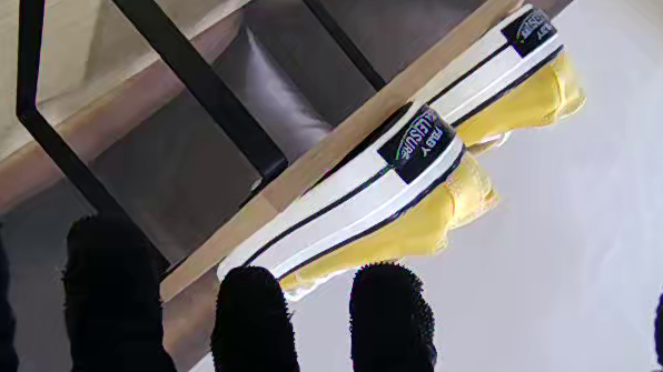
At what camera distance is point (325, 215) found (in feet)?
0.95

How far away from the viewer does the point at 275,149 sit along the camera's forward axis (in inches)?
10.33

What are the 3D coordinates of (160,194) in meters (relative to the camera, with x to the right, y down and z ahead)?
(-0.147, 0.007, 0.513)

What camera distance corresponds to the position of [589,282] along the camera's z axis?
616 mm

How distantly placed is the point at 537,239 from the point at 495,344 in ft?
0.39

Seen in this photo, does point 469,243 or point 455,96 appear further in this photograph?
point 469,243

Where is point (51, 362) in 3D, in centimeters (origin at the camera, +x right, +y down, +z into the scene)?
(-21.4, 13.5, 43.1)

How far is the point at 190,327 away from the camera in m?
0.49

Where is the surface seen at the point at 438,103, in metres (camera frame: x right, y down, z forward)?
(0.050, -0.038, 0.309)

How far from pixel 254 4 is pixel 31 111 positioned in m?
0.27

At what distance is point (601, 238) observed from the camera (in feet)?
2.10

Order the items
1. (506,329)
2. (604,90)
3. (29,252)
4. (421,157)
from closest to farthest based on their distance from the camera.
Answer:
(421,157)
(29,252)
(506,329)
(604,90)

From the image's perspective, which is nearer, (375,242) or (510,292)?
(375,242)

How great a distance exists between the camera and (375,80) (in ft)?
1.92

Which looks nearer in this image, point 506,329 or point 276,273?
point 276,273

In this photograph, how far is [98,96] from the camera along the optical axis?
48.5 cm

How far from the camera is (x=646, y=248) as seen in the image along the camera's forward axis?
658 millimetres

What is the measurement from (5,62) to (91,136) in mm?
161

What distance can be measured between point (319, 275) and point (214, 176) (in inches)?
9.62

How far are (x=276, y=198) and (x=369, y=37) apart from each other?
1.377 ft

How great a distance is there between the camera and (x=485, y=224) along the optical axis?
23.52 inches

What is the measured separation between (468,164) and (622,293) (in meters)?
0.41

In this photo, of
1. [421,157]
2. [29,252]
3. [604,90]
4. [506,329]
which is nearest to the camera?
[421,157]
